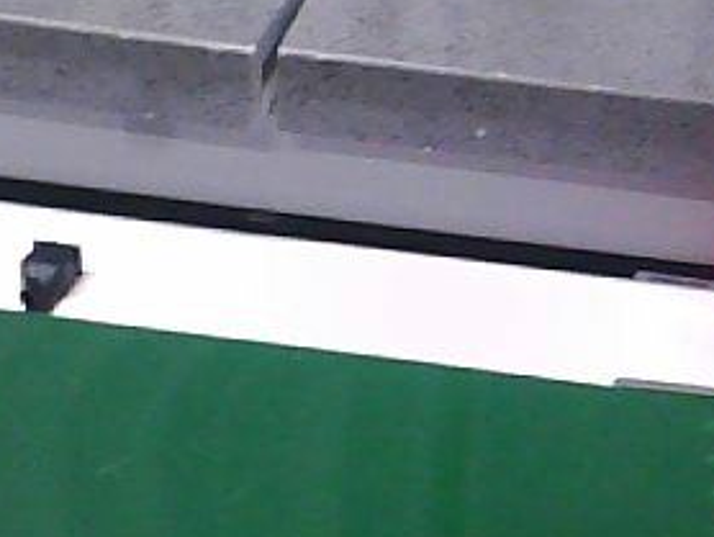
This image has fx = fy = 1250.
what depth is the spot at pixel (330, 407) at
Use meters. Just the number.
0.376
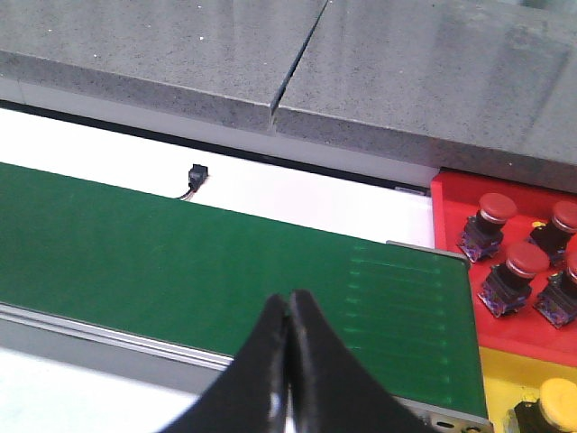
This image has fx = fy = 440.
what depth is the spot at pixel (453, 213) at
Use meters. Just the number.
0.558
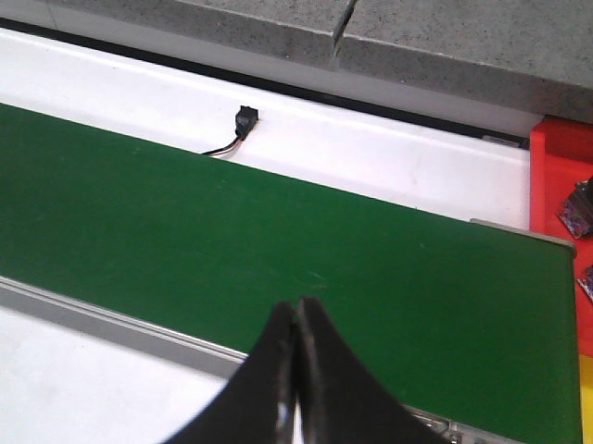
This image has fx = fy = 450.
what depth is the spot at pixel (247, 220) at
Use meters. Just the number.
0.342
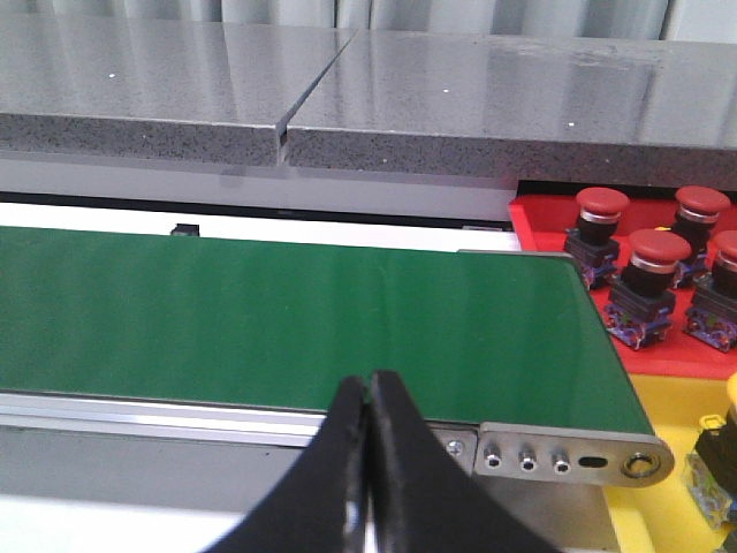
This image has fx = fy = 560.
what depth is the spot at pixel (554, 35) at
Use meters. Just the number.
1.011
